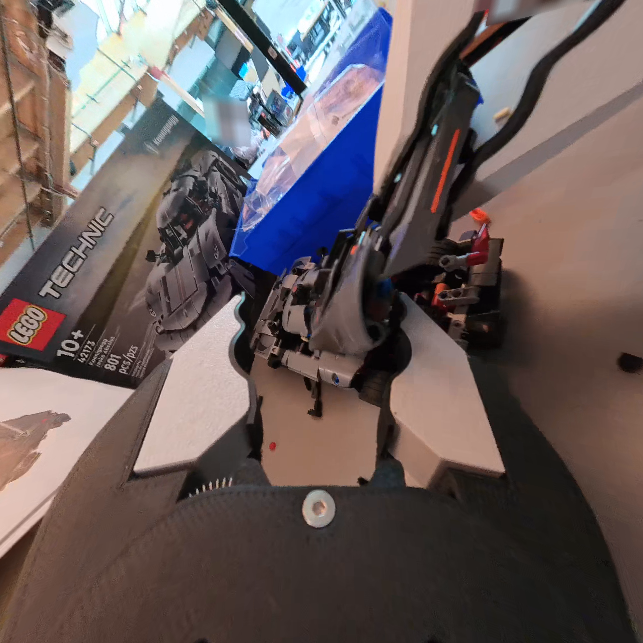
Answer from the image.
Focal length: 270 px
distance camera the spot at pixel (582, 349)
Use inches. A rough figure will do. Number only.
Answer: 6
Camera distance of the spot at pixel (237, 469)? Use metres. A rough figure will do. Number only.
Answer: 0.06
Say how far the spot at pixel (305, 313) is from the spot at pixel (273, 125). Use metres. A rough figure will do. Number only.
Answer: 3.06
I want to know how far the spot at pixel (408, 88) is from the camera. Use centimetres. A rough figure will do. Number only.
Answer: 8
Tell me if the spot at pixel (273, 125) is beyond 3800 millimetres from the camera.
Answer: no
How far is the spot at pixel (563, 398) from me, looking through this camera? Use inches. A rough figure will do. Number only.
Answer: 5
